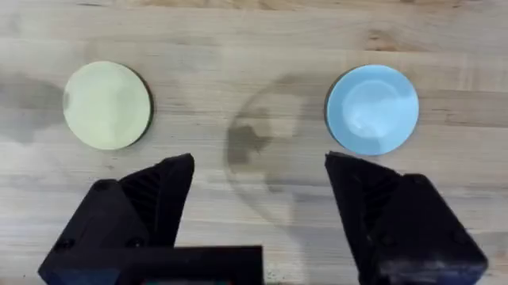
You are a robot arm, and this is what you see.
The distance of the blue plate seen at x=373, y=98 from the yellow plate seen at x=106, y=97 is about 34.5 cm.
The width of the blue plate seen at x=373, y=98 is 11.5 cm.
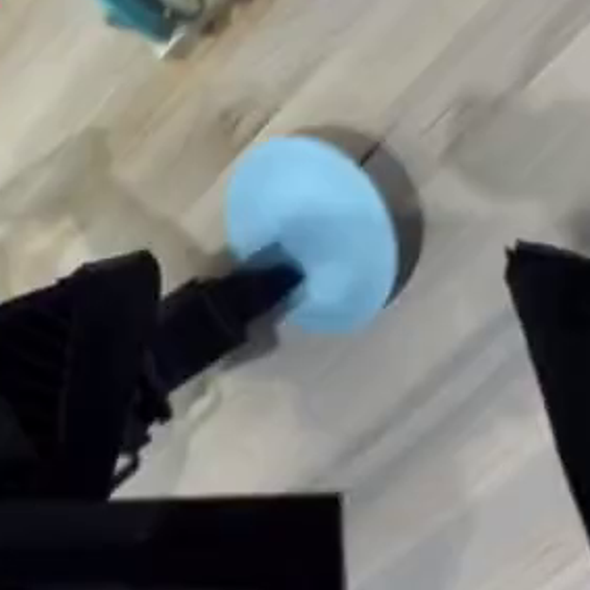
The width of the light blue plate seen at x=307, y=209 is 11.4 cm.
